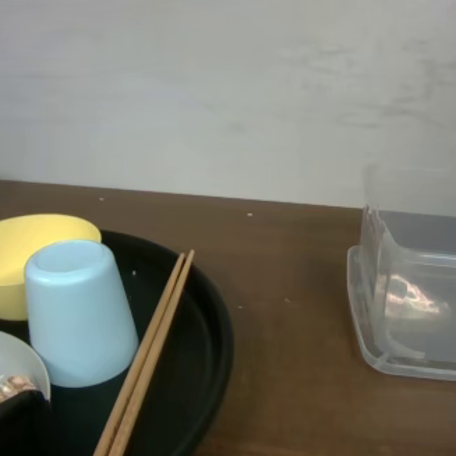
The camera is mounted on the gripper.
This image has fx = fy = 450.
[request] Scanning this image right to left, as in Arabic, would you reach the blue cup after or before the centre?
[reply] after
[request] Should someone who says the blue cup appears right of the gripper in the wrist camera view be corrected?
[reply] yes
